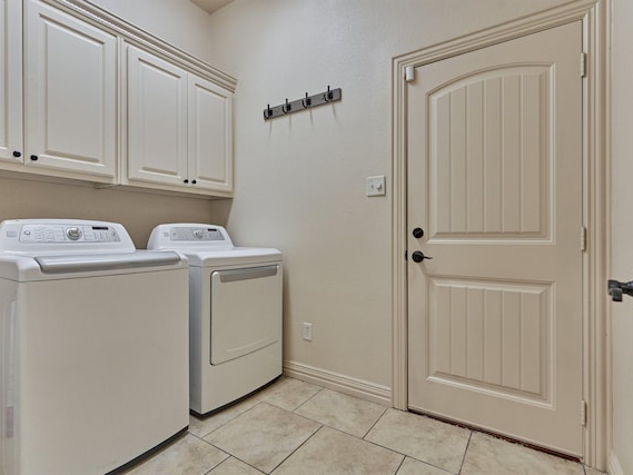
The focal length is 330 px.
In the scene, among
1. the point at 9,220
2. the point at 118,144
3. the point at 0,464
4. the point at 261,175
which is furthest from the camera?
the point at 261,175

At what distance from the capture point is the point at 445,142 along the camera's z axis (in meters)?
1.78

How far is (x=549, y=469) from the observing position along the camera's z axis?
55.7 inches

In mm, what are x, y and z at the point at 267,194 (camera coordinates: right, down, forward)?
(-364, -322, 2455)

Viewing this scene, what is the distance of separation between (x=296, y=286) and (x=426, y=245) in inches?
37.0

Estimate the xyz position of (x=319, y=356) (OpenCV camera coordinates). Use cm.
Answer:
(2, 80, 221)

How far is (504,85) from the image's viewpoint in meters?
1.62

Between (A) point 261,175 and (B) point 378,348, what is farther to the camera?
(A) point 261,175

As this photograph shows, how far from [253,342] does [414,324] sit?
3.20 feet

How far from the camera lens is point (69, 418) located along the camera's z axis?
4.13ft

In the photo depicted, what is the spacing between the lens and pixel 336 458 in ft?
4.88

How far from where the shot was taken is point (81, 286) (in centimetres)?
129

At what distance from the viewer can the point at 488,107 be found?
5.45 feet

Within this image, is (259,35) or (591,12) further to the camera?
(259,35)

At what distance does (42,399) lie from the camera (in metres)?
1.19

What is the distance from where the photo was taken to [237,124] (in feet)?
8.60

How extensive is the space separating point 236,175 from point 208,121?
1.42ft

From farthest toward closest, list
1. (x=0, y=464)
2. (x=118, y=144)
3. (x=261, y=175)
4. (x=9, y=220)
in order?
(x=261, y=175)
(x=118, y=144)
(x=9, y=220)
(x=0, y=464)

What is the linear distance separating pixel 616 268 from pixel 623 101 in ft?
2.08

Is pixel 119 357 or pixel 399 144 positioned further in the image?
pixel 399 144

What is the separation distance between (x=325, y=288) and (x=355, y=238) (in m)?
0.40

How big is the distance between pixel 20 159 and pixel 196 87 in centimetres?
119

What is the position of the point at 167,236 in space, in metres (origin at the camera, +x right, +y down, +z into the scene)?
(-0.96, -0.01, 2.14)
